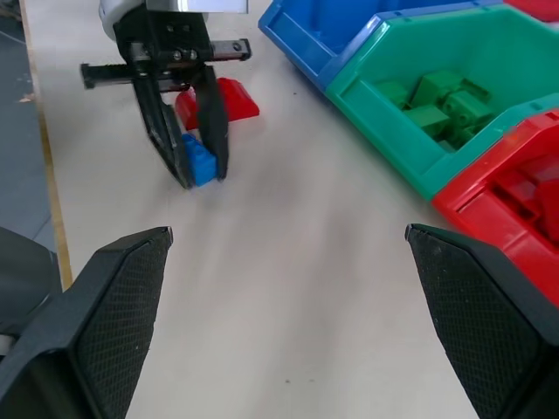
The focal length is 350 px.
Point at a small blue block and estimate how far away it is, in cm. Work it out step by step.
Pixel: (203, 161)
Endpoints: (196, 139), (208, 181)
Size in pixels = sqrt((208 - 196)**2 + (181 - 139)**2) = 44 px
Real size ~ 2.8 cm
Distance from the camera = focal length * real size / size in pixels = 350 * 2.8 / 44 = 22.3 cm
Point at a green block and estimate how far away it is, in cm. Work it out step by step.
Pixel: (428, 117)
Endpoints: (417, 107), (443, 129)
Size in pixels = sqrt((443 - 417)**2 + (129 - 107)**2) = 34 px
Real size ~ 2.5 cm
Distance from the camera = focal length * real size / size in pixels = 350 * 2.5 / 34 = 25.7 cm
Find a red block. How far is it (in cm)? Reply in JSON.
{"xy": [241, 106], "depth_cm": 27.0}
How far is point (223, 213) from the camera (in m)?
0.218
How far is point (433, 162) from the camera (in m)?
0.212
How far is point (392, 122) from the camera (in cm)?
23.2
